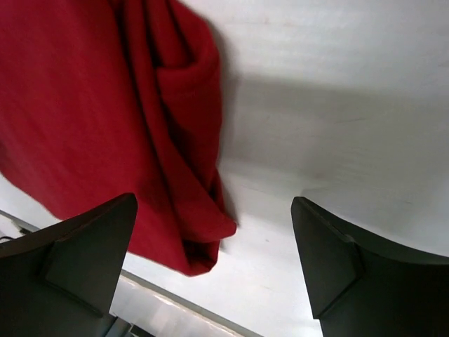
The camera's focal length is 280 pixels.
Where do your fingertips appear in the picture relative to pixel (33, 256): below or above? above
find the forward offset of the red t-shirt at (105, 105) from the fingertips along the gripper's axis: ~1.3 inches
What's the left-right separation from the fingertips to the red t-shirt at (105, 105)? left 2.2 inches
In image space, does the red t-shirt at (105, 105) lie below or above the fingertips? above
